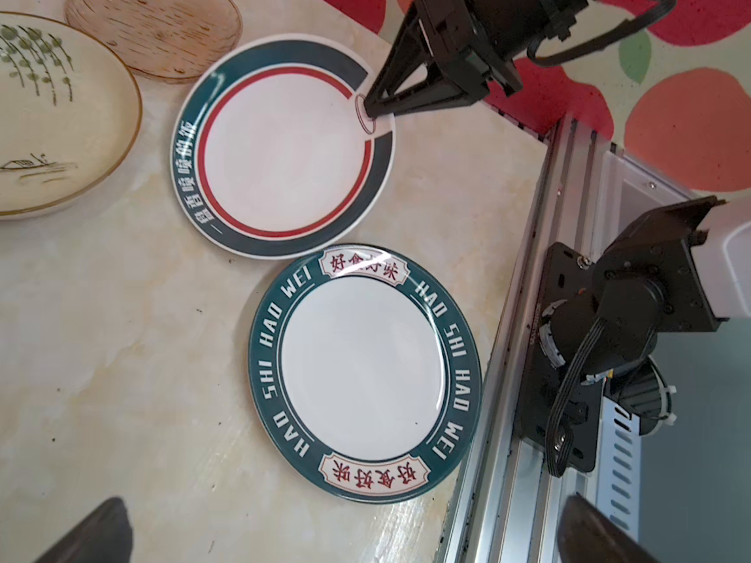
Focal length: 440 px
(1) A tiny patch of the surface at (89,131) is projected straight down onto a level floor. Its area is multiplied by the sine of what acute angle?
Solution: 88°
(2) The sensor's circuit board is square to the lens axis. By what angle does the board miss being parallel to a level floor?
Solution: 33°
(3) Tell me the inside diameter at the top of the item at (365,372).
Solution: 0.164 metres
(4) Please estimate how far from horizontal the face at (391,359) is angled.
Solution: 1°
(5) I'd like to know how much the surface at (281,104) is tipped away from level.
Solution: 27°
